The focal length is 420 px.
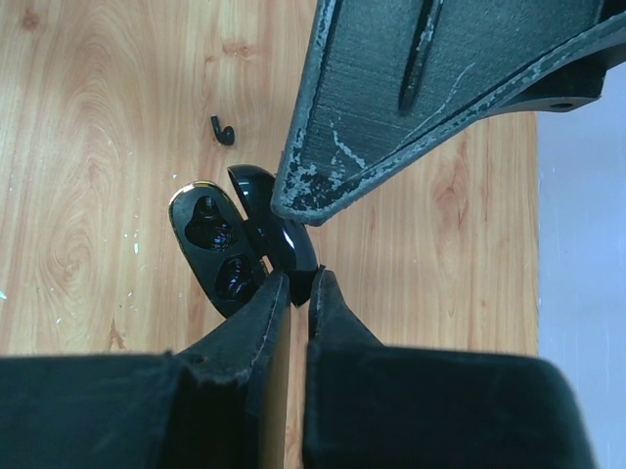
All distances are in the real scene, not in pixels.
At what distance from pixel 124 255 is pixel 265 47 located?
24.1 cm

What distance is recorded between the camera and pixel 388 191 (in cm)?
46.4

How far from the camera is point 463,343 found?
19.38 inches

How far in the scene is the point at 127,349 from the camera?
0.34m

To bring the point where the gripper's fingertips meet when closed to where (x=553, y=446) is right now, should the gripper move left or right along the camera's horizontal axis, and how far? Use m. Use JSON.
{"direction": "right", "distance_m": 0.023}

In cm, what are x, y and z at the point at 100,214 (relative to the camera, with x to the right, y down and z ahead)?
(-17.4, -1.6, 34.2)

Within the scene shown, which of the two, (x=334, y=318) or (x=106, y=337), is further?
(x=106, y=337)

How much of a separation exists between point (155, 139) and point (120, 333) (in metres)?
0.17

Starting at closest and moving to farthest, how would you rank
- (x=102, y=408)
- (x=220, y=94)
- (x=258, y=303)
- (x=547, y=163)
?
(x=102, y=408) → (x=258, y=303) → (x=220, y=94) → (x=547, y=163)

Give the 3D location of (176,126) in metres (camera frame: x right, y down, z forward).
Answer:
(-0.122, -0.096, 0.373)

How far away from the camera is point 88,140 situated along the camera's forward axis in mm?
343

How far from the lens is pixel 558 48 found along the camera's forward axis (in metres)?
0.09

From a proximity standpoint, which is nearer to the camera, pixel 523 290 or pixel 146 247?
pixel 146 247

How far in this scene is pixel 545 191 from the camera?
559 millimetres

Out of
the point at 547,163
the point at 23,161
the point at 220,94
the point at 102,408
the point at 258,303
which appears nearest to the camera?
the point at 102,408

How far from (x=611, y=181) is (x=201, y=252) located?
52.0 cm

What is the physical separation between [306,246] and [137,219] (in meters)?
0.26

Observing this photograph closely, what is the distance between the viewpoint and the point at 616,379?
18.03 inches

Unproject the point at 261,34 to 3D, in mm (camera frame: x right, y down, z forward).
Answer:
(-51, -199, 414)

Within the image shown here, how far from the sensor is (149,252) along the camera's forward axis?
356 millimetres

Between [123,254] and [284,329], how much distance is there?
29.1cm

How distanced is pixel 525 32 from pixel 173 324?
0.34 m

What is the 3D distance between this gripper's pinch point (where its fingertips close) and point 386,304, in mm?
320

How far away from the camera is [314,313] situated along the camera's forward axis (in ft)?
0.34

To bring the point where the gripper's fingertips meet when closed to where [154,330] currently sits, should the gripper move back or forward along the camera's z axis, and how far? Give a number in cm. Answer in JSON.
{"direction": "forward", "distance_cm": 20.4}

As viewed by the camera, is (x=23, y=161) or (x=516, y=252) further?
(x=516, y=252)

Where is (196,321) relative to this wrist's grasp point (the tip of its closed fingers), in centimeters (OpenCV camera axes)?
(-9.6, 6.0, 21.8)
